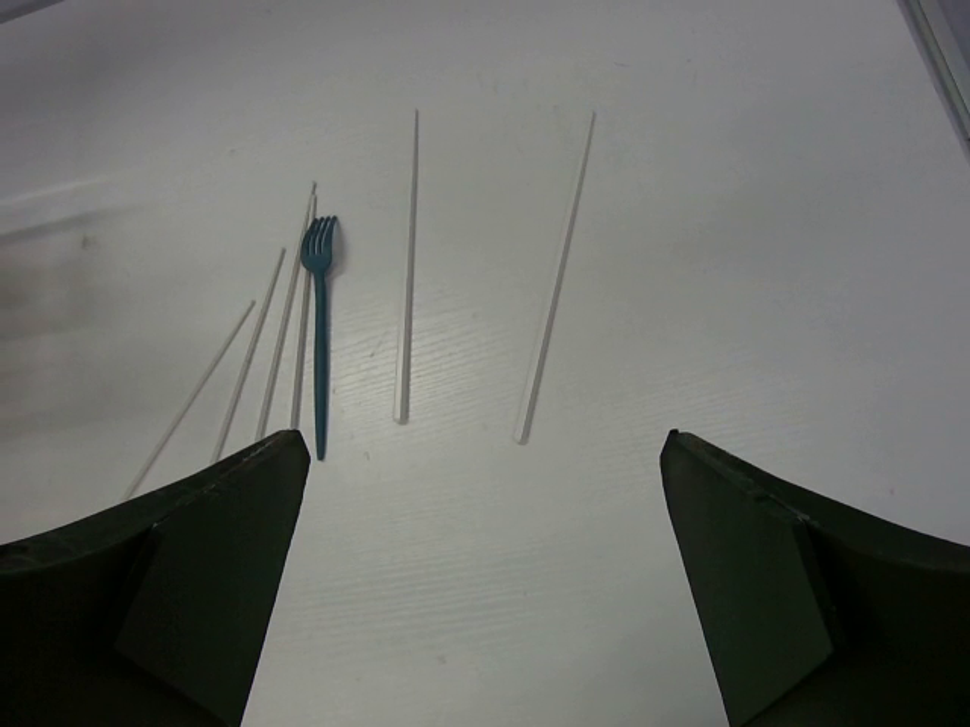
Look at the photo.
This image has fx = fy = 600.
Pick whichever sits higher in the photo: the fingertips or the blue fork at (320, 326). the blue fork at (320, 326)
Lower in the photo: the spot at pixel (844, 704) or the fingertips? the spot at pixel (844, 704)
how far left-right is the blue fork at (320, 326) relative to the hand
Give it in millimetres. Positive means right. -111
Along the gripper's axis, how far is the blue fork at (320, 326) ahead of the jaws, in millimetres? 205
